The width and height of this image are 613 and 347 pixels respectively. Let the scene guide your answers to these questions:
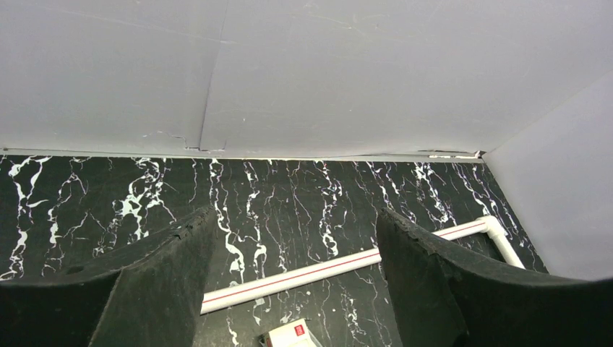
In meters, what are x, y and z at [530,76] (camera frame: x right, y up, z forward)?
(0.458, 0.200, 0.613)

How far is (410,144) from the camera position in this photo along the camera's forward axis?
0.739m

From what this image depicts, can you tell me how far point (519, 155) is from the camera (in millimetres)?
805

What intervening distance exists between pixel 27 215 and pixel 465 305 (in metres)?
0.539

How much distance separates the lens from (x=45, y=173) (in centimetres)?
45.6

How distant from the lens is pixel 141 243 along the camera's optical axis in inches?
3.74

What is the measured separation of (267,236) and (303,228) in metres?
0.067

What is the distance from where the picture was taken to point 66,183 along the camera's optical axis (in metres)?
0.458

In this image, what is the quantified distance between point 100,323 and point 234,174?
50.9 cm

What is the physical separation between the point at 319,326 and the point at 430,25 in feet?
1.562

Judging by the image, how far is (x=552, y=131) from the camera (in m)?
0.736

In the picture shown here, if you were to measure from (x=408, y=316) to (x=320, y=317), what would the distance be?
0.413 m

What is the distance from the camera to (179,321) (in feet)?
0.339

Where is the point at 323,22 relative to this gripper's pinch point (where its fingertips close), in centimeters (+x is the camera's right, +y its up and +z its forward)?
(3.2, 21.6, 25.2)

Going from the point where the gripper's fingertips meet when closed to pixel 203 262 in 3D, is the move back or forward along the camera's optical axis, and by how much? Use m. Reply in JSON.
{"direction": "back", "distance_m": 0.021}

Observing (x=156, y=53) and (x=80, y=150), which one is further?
(x=80, y=150)

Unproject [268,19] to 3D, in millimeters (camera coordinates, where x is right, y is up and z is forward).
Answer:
(-40, 192, 380)

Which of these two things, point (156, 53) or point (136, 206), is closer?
point (156, 53)

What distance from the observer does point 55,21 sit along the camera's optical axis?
12.88 inches

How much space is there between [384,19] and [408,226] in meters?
0.395

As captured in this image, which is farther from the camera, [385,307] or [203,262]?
[385,307]

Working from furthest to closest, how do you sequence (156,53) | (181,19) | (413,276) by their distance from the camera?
(156,53)
(181,19)
(413,276)

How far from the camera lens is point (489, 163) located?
0.861 meters

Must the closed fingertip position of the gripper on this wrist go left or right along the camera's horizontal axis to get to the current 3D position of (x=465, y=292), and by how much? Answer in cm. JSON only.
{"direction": "right", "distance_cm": 3.9}

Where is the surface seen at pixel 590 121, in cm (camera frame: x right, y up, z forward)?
(63.0, 12.1, 67.0)

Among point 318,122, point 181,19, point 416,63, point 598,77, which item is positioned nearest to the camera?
point 181,19

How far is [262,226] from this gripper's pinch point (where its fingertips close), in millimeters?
390
